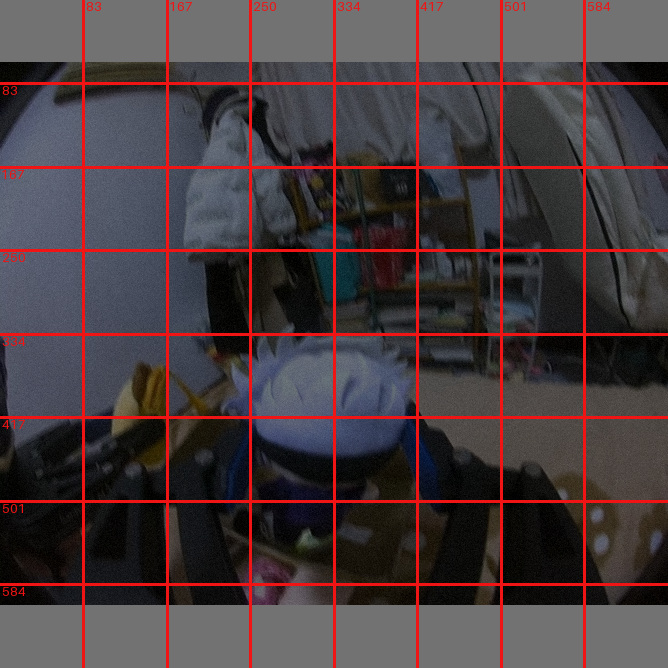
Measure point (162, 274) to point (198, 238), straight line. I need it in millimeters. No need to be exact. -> 483
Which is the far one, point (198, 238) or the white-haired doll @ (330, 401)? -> point (198, 238)
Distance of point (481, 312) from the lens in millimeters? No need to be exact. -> 884
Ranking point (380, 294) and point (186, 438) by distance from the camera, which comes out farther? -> point (380, 294)
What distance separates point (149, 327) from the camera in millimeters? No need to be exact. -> 995
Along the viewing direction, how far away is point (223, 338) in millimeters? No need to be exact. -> 1122
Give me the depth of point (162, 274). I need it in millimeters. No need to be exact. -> 1033
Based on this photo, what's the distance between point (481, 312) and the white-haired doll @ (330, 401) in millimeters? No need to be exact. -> 994
